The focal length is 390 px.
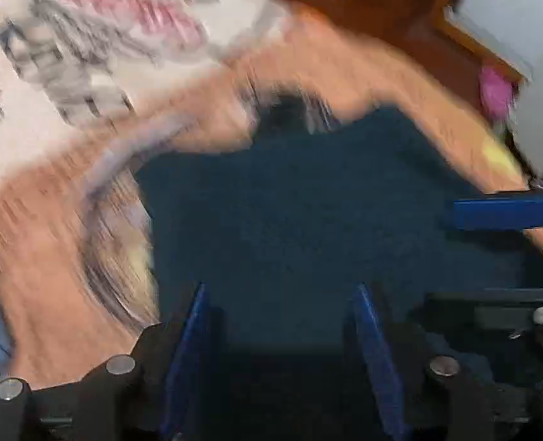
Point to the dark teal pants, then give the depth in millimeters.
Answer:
(314, 216), 191 millimeters

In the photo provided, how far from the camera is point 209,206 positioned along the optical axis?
190mm

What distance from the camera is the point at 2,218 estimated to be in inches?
9.60

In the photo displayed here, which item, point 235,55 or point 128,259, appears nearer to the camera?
point 128,259

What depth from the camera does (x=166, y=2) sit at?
359 millimetres

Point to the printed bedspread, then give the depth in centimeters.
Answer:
(47, 229), 23.1 centimeters

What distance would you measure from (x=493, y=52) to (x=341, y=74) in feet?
3.626

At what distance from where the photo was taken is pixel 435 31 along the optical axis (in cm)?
122.5

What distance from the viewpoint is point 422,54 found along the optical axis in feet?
3.820

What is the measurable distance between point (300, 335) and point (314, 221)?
5.7 cm

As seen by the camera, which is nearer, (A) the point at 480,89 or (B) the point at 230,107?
(B) the point at 230,107

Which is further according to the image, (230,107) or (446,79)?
(446,79)

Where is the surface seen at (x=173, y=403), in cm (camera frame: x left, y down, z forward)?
(2.1, 3.8, 7.3)

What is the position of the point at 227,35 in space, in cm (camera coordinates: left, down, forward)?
(4.4, -17.9, 34.6)

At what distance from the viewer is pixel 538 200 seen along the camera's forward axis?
0.148 meters

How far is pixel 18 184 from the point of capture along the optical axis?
252mm

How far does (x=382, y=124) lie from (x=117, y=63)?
0.249 meters

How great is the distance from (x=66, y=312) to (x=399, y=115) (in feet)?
0.770

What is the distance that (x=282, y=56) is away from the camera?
0.327 meters
